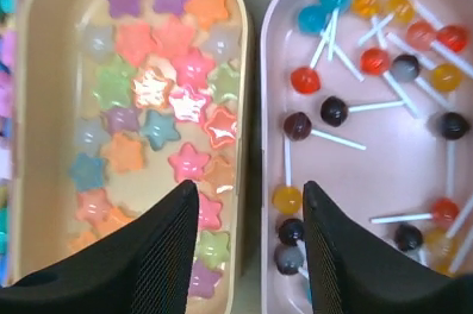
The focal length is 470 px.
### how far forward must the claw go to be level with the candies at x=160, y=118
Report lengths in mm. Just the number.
77

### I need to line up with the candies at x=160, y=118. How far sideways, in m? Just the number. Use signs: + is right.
-0.05

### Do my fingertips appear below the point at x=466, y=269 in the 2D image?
no

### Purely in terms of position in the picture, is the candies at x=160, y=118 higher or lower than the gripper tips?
higher

